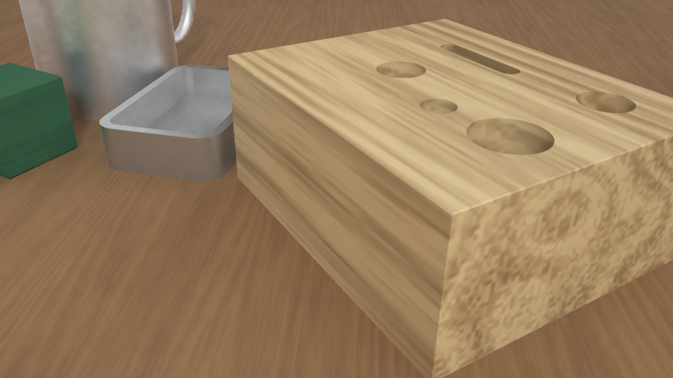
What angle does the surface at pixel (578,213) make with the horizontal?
Approx. 90°.

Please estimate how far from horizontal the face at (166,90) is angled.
Approx. 90°.

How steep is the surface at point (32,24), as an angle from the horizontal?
Approx. 90°.

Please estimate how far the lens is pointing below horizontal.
Approx. 30°.

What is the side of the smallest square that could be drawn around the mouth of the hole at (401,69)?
Approx. 0.9 inches.

